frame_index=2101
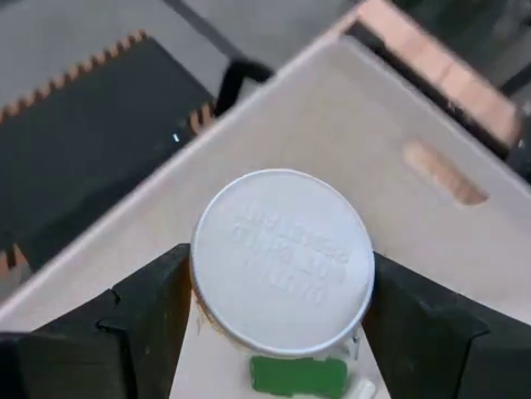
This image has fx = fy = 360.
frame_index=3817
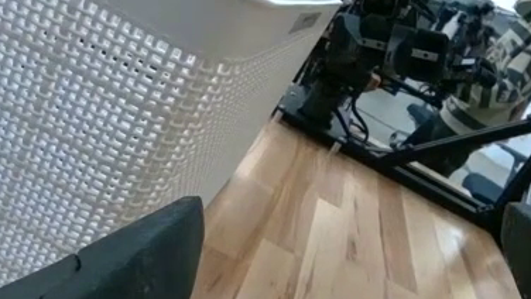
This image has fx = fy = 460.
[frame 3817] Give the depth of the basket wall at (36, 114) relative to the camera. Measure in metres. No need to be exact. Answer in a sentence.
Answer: It's 0.17 m away.
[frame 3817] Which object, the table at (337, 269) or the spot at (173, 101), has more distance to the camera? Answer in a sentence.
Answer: My answer is the table at (337, 269).
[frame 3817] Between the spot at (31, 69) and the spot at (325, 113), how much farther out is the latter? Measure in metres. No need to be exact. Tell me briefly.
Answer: Estimated 0.58 m.
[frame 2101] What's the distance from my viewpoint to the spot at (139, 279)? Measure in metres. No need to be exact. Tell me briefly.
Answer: Close to 0.08 m.
